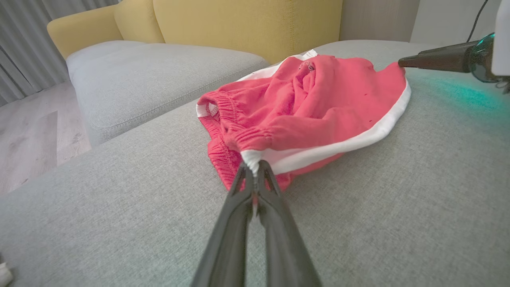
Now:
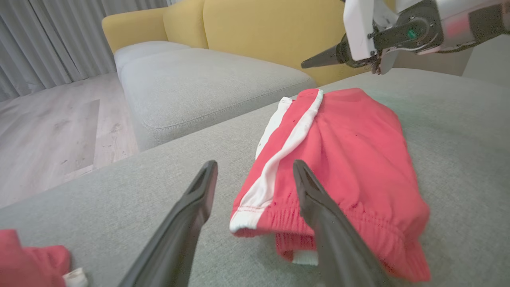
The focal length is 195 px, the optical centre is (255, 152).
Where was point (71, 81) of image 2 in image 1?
[24, 96]
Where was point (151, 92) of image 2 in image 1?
[99, 92]
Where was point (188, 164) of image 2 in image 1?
[124, 154]
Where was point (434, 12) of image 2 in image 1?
out of view
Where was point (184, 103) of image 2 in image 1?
[133, 98]
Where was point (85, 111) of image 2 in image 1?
[42, 125]
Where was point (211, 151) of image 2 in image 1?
[148, 138]
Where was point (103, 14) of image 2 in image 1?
[49, 19]
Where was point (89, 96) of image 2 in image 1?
[45, 109]
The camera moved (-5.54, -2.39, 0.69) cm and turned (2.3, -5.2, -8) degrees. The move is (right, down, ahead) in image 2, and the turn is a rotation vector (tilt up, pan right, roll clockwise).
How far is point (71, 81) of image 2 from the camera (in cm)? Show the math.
In image 1: (24, 96)
Lens distortion: too large to triangulate
Depth: about 252.2 cm
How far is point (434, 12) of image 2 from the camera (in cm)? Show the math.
In image 1: out of view, so can't triangulate
Depth: about 16.5 cm
